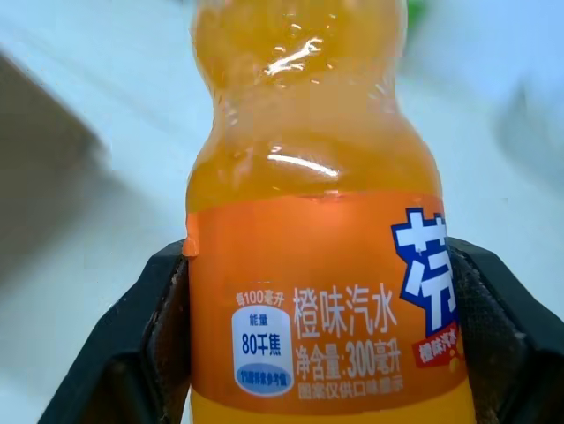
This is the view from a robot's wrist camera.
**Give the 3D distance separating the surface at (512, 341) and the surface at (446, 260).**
about 0.019 m

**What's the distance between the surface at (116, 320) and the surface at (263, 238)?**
about 0.031 m

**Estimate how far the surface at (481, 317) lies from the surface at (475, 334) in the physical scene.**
about 0.005 m

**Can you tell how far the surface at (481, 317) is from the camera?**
about 0.069 m

